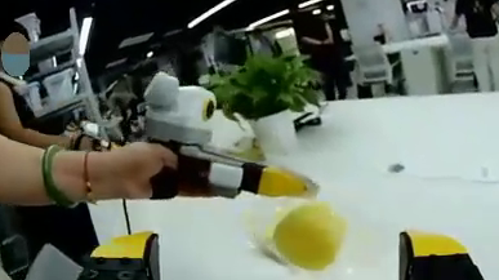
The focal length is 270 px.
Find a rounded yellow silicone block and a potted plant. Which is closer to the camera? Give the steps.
Rounded yellow silicone block: at (308, 236), depth ≈ 26.3 cm
Potted plant: at (268, 88), depth ≈ 83.7 cm
Compare the depths: 26.3 < 83.7
Closer: rounded yellow silicone block
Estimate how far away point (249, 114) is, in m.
0.878
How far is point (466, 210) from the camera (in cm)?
35.8
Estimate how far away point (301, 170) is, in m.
0.719
